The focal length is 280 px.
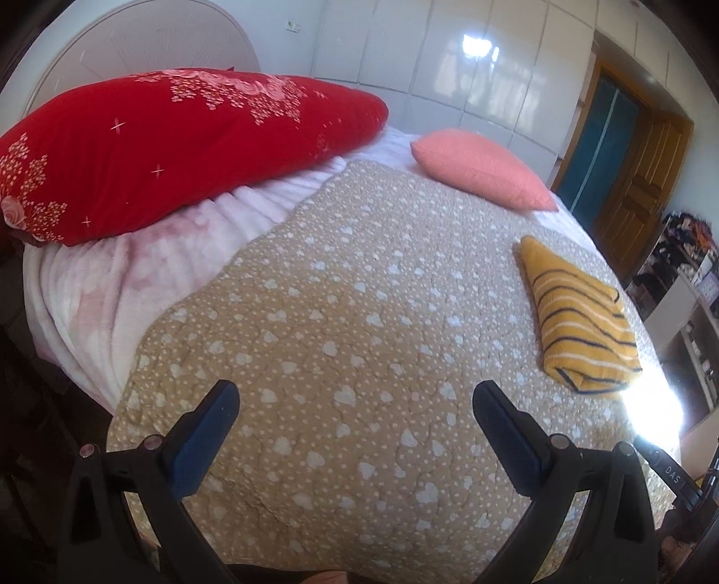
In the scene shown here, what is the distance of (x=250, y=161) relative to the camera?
1.296 ft

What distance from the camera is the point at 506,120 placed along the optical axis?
1.540m

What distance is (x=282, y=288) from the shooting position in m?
0.283

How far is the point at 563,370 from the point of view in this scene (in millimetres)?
244

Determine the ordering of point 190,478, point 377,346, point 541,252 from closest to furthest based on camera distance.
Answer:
1. point 190,478
2. point 377,346
3. point 541,252

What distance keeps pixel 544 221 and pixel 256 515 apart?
3.098ft

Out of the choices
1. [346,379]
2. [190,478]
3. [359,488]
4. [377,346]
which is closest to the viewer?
[190,478]

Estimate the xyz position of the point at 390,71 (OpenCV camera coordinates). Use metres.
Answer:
(0.264, -1.785, 1.585)

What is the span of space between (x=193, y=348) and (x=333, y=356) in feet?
0.408

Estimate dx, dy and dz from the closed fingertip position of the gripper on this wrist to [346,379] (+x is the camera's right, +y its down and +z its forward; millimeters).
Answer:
(-8, 29, 90)

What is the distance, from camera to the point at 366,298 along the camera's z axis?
0.982 feet

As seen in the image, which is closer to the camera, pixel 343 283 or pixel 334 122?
pixel 343 283

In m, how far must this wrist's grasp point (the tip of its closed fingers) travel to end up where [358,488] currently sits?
0.103

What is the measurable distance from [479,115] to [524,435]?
228.7cm

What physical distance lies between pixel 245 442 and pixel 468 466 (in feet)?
0.575

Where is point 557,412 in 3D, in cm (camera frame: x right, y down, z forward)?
(22.0, 12.1, 22.5)

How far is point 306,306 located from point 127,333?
18.9cm

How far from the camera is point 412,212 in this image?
1.629 feet

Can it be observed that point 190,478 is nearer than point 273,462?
Yes

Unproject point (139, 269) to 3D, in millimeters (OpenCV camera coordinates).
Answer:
(-268, -39, 263)

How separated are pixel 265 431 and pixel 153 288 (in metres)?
0.204

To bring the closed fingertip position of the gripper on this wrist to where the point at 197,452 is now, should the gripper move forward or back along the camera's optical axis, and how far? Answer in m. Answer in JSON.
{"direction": "back", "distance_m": 0.064}

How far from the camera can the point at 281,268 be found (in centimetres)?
30.5

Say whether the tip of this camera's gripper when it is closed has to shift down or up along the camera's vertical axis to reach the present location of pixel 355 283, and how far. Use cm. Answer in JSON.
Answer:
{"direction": "up", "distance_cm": 5.5}

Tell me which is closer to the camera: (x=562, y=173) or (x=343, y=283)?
(x=343, y=283)

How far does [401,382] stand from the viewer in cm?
23.0

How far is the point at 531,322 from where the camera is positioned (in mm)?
325
